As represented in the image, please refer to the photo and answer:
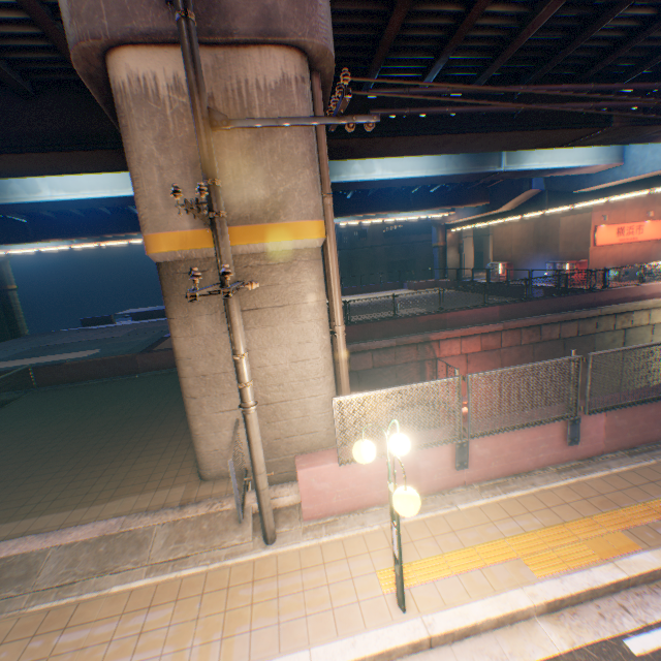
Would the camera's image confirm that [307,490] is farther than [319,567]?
Yes

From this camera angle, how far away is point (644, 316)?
63.4ft

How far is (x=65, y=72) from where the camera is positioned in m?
8.12

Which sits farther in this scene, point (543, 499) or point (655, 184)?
point (655, 184)

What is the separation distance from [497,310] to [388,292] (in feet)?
64.8

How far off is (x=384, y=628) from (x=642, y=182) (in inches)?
976

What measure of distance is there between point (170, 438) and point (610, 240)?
3451 centimetres

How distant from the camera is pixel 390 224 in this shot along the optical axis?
48.7 metres

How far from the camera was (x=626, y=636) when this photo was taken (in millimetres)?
3799

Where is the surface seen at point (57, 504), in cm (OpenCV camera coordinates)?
(-541, 345, 655)

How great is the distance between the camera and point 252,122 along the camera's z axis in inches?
165

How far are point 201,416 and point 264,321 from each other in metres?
2.27

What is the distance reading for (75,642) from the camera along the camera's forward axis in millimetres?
4137

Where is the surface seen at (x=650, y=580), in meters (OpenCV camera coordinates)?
(4.20, 3.29, 4.34)

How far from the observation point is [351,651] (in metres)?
3.75

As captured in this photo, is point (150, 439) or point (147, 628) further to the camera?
point (150, 439)

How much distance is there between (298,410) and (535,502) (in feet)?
14.8

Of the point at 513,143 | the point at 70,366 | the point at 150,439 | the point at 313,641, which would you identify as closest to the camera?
the point at 313,641

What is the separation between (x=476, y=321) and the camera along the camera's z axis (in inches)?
693

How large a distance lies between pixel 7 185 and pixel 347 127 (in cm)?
1580

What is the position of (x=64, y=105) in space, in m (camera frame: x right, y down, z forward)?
(-6.88, -5.81, 8.55)

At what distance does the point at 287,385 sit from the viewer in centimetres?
673

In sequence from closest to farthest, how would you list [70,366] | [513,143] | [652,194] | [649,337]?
[513,143] → [70,366] → [649,337] → [652,194]
